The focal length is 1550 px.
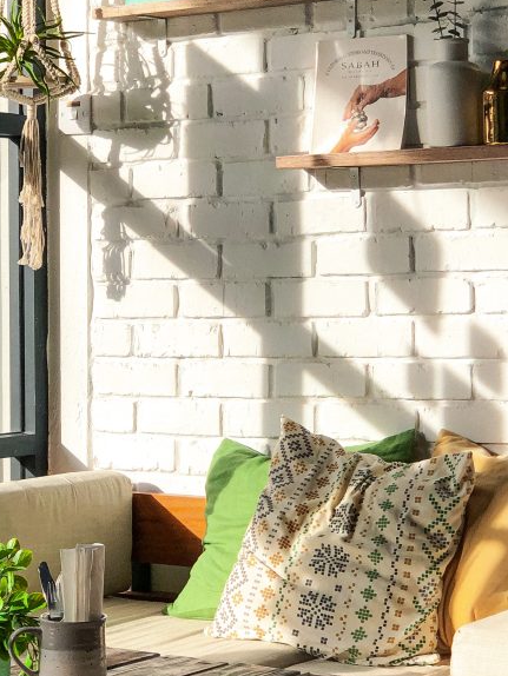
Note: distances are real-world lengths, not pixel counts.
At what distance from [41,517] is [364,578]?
0.90 m

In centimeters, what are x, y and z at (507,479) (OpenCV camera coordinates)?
(56, 31, 338)

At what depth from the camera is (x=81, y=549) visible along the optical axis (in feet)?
7.80

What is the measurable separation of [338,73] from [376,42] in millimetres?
124

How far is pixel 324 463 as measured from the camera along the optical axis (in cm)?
355

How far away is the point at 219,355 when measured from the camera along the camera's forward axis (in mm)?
4085

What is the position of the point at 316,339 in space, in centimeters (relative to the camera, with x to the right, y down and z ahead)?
(16, 0, 394)

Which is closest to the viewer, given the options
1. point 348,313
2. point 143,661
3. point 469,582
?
point 143,661

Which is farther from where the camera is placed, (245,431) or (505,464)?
(245,431)

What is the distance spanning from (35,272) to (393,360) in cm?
111

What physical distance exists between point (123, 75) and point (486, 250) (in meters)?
1.19

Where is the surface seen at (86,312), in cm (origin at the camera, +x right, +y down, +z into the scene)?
(-46, -7, 430)

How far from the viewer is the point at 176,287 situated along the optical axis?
13.6 ft

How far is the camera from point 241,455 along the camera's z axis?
3.90 m

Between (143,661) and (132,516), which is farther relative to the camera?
(132,516)

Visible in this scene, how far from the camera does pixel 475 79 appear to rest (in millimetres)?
3592

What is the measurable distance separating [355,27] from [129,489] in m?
1.34

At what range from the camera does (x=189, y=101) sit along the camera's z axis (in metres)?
4.12

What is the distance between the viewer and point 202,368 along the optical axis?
4110 mm

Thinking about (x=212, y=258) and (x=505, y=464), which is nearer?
(x=505, y=464)

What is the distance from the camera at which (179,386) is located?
415 cm

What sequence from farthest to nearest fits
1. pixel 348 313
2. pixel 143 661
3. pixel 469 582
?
1. pixel 348 313
2. pixel 469 582
3. pixel 143 661

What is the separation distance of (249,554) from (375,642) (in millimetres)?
394
